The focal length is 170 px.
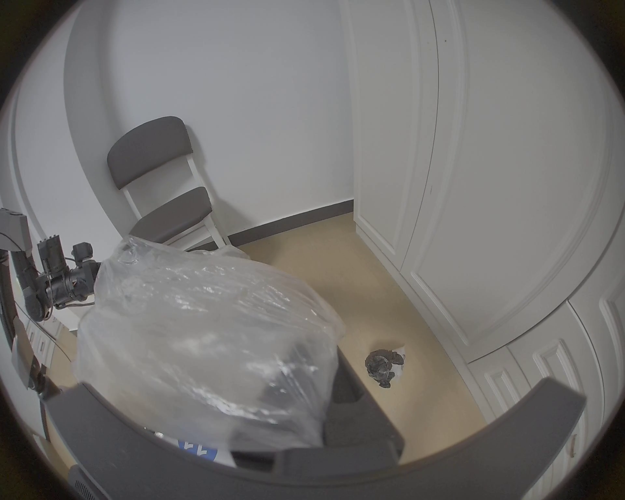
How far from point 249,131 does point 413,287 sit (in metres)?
0.94

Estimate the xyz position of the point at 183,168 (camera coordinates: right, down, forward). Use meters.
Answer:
(-0.608, -0.389, 0.625)

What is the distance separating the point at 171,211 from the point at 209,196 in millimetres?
312

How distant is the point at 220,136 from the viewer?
24.19 inches

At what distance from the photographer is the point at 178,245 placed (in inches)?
17.55

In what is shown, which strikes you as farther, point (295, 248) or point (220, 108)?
point (295, 248)

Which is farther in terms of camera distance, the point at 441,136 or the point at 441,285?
the point at 441,285

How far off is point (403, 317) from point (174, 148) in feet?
3.76

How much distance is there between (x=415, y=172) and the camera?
1.273ft

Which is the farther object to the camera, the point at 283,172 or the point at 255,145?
the point at 283,172

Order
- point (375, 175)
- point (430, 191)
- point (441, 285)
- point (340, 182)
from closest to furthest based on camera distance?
point (430, 191)
point (441, 285)
point (375, 175)
point (340, 182)

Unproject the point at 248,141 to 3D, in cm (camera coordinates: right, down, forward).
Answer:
(-29.6, -50.8, 67.2)

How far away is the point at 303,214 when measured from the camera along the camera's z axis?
102.3 cm

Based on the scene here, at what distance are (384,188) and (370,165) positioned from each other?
0.12m

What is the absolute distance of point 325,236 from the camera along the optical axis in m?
0.96

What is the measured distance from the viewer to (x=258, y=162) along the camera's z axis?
0.75 m

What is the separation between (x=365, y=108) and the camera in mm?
461

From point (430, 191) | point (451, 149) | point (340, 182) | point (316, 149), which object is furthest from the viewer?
point (340, 182)

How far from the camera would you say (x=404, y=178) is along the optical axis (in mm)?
437

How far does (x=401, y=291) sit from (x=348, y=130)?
837 mm

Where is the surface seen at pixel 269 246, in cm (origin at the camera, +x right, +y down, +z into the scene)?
(-25.2, -2.7, 97.1)

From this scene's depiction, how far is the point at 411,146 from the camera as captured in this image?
0.36 meters

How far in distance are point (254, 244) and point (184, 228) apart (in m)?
0.58
